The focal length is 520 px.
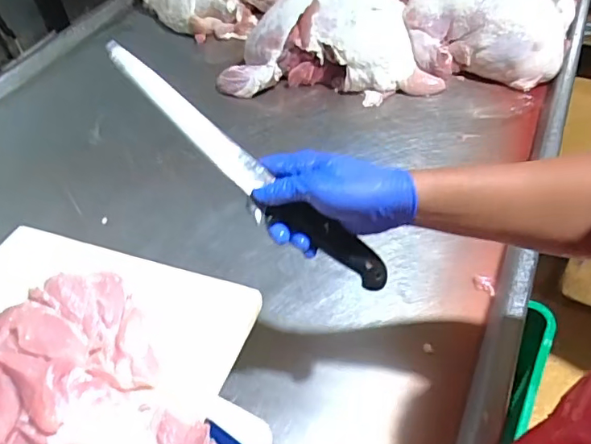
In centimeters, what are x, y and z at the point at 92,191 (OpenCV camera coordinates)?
(-33.0, -5.1, 87.9)

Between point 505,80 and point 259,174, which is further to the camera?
point 505,80

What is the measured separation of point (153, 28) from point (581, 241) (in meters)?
1.140

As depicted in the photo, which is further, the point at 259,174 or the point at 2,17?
the point at 2,17

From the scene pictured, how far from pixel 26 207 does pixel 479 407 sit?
761 millimetres

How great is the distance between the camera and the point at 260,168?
1.516 ft

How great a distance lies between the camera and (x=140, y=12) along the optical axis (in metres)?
1.320

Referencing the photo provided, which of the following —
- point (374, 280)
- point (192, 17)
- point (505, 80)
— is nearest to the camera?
point (374, 280)

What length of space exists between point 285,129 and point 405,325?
488mm

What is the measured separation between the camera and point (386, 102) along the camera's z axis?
3.265 ft

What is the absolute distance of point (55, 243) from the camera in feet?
1.922

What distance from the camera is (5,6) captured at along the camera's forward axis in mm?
1961

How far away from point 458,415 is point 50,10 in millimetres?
2182

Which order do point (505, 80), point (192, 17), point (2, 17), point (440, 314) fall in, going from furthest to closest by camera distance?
point (2, 17), point (192, 17), point (505, 80), point (440, 314)

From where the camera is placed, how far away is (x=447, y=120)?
3.109 feet

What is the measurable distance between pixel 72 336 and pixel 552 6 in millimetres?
1038

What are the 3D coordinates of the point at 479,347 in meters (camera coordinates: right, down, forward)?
(0.232, 0.158, 0.641)

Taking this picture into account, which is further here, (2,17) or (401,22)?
(2,17)

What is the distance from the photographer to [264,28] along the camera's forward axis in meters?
1.008

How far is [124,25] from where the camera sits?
1.299 meters

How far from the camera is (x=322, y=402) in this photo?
62.3cm

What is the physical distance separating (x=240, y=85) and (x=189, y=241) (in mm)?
368

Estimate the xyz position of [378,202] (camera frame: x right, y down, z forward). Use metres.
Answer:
(0.069, -0.016, 0.420)
